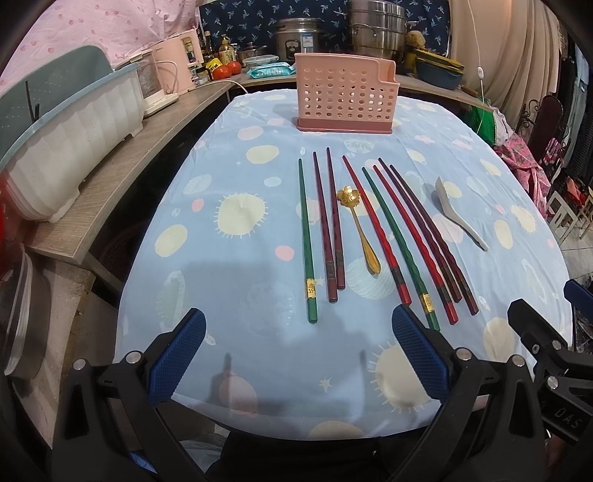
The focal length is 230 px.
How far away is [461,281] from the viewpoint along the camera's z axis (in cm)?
18.9

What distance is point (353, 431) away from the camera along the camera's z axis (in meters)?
0.12

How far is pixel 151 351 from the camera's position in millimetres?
67

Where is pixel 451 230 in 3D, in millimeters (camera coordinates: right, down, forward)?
(189, -13, 234)

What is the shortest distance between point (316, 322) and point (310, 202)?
145 mm

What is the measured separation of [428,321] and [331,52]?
1.44m

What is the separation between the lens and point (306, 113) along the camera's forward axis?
1.200 feet

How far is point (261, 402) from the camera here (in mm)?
142

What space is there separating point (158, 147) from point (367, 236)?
389mm

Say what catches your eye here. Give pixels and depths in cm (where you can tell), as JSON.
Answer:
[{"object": "white tub", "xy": [67, 134]}, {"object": "wooden counter", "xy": [122, 167], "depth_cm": 30.1}, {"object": "pink perforated utensil holder", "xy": [347, 97], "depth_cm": 33.1}, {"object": "white ceramic spoon", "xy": [452, 213], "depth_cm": 24.1}, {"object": "pink appliance", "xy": [174, 63], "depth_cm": 51.2}, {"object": "blue spotted tablecloth", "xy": [241, 267], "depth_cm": 22.0}]

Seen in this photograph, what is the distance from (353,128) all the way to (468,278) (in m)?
0.32

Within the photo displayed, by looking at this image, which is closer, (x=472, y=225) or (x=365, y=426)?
(x=365, y=426)

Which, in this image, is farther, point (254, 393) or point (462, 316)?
point (462, 316)

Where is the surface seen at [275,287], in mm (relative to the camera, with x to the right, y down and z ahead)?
(-19, 43, 205)

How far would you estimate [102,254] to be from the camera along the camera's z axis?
1.452 feet

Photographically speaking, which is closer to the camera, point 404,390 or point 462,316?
point 404,390

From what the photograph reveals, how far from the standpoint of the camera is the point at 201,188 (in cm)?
30.1

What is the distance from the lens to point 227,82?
60.8 centimetres
